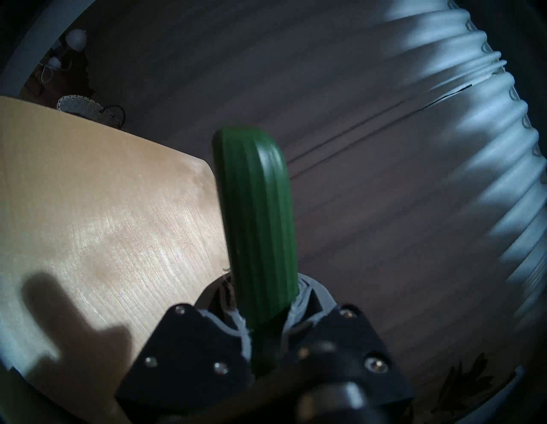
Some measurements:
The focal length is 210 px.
Please work out how wide the cucumber is. Use centimetres. Round it.
Answer: 3
How long does the cucumber measure from end to end? Use centimetres. Round it.
Answer: 8
If I'm looking through this camera, how far away is the cucumber? Use centimetres. Round it.
Answer: 7
